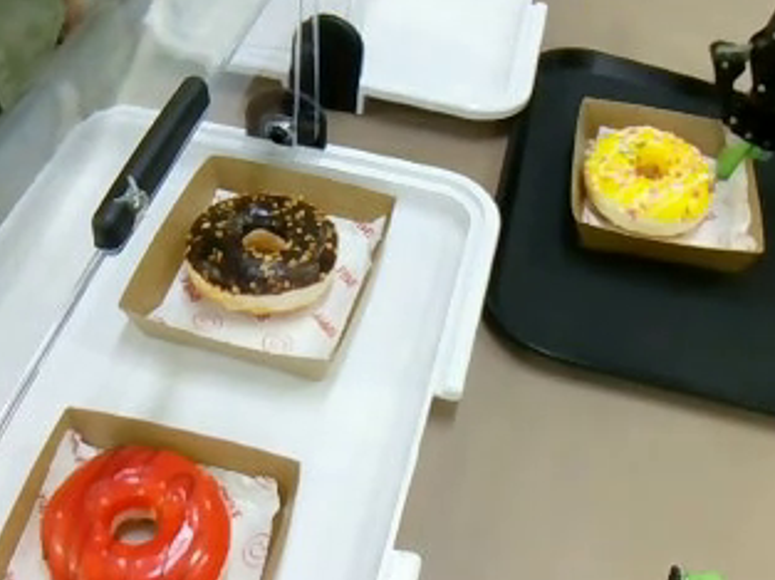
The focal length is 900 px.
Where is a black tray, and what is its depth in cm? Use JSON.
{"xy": [761, 340], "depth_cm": 56.2}
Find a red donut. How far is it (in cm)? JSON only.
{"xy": [122, 484], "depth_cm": 42.1}
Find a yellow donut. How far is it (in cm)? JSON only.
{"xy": [652, 184], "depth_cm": 59.6}
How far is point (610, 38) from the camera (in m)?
0.774
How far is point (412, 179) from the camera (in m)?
0.597
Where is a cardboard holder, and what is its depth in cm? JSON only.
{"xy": [602, 112], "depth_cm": 65.9}
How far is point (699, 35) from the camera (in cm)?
79.5
